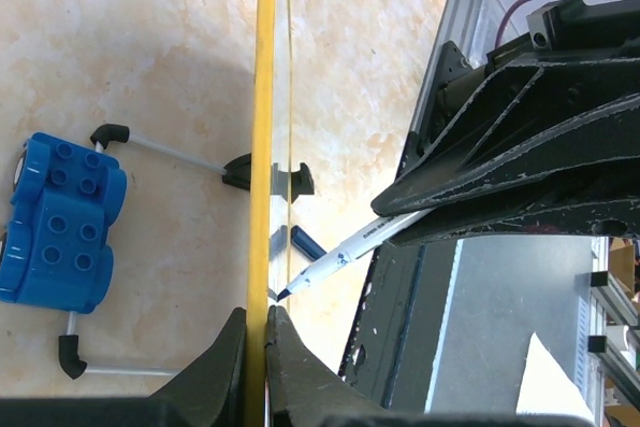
Prompt: Determine the physical width of the blue block located at [52, 253]. No need to be exact. Use a full sentence.
Response: The real-world width of the blue block located at [52, 253] is close to 5 centimetres.

Prompt: Tell me how long the blue block located at [52, 253] is, end to end. No need to be exact. Use a full sentence.
Response: Lengthwise, the blue block located at [52, 253] comes in at around 9 centimetres.

Prompt: how far away is the marker located at [378, 231] from the camera in this shot
No need to be exact. Use a full sentence.
Response: The range from the camera to the marker located at [378, 231] is 19 centimetres.

Prompt: Estimate depth: the blue block located at [52, 253]. No need to be exact. Use a full sentence.
Response: In this image, the depth of the blue block located at [52, 253] is roughly 23 centimetres.

